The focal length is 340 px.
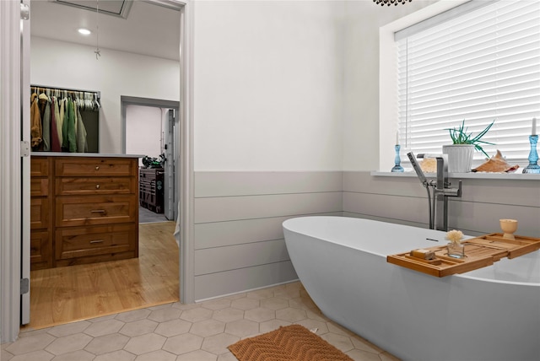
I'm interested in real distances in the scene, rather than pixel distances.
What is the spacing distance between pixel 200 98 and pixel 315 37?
1145 millimetres

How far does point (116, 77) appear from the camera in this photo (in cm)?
454

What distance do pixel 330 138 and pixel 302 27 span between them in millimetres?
911

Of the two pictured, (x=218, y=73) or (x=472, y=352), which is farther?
(x=218, y=73)

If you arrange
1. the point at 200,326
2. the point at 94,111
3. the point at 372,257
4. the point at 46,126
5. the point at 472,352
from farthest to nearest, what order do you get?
the point at 94,111 → the point at 46,126 → the point at 200,326 → the point at 372,257 → the point at 472,352

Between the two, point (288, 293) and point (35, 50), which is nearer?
point (288, 293)

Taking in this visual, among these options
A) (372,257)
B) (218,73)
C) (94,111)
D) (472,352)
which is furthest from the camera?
(94,111)

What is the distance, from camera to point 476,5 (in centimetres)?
216

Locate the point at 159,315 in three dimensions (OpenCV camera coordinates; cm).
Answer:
(-66, 81, 204)

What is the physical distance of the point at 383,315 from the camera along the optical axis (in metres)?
1.48

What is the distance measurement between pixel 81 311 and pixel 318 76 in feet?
7.81

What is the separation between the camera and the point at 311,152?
2742mm

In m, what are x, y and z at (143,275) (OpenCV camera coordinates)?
(-1.06, 0.79, 2.82)

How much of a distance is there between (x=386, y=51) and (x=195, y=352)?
8.02 feet

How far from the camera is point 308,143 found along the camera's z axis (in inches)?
107

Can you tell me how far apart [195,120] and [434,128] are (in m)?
1.71

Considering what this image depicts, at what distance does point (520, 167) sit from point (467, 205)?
0.38m

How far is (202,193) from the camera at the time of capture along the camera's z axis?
2248mm

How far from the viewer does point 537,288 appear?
3.30 ft

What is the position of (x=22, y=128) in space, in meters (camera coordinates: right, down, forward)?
(-1.30, -0.27, 1.79)

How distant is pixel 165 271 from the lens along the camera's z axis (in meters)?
2.94

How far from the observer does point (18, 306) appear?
1.77 meters

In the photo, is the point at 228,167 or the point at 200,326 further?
the point at 228,167
